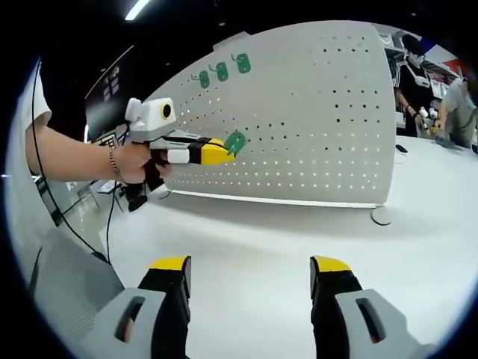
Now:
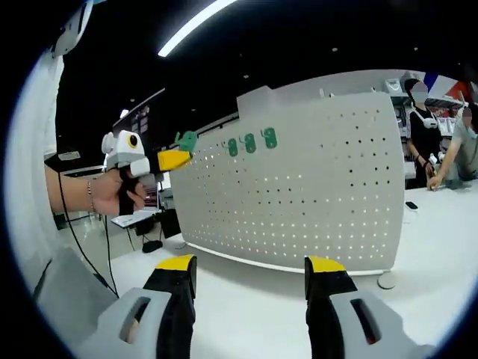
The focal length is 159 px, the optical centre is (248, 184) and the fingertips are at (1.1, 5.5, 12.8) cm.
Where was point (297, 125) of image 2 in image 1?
[273, 50]
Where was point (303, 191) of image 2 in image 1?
[285, 125]
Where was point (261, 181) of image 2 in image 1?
[239, 116]
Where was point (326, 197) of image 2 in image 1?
[311, 131]
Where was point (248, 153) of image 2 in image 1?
[220, 82]
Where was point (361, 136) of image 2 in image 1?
[346, 69]
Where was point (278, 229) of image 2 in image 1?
[261, 168]
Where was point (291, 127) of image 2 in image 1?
[266, 52]
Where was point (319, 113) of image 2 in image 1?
[298, 38]
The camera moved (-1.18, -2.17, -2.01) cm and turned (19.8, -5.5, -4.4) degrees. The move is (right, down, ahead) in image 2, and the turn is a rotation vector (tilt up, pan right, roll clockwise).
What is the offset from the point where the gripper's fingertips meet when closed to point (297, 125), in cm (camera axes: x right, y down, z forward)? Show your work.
Match in image 1: (273, 50)
Lens distortion: too large to triangulate
Estimated depth ≈ 29.0 cm
Right of the camera ≈ 9.8 cm
Down from the camera ≈ -11.7 cm
Offset = (right, down, depth) − fingertips = (9.8, -11.7, 29.0) − (1.1, 5.5, 12.8) = (8.7, -17.2, 16.2) cm
Between the fingers? no
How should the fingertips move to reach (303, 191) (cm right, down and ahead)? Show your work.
Match in image 1: (285, 125)
Lens distortion: small
Without the rotation = (285, 125) rotated by (-19.8, 5.5, 4.4) degrees = (301, 185)
Disparity in y = 185 − 191 = -6 px, too small to triangulate
Estimated depth ≈ 30.6 cm
Right of the camera ≈ 11.1 cm
Down from the camera ≈ 1.4 cm
Offset = (right, down, depth) − fingertips = (11.1, 1.4, 30.6) − (1.1, 5.5, 12.8) = (10.0, -4.1, 17.8) cm
Between the fingers? no
